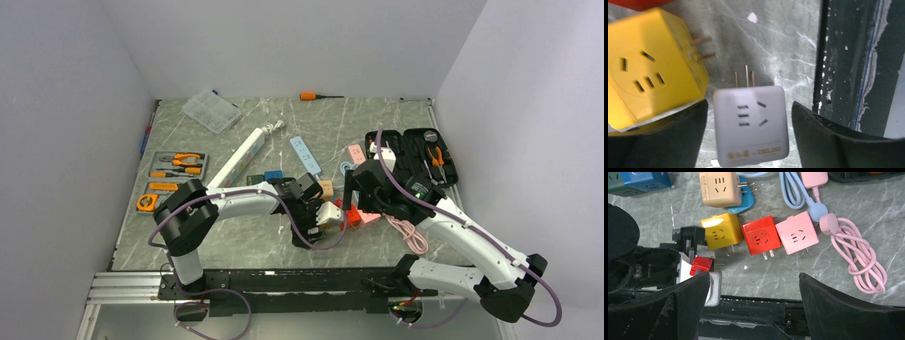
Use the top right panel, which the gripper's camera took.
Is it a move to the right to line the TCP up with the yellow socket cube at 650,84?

No

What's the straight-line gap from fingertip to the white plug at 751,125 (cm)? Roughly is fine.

4 cm

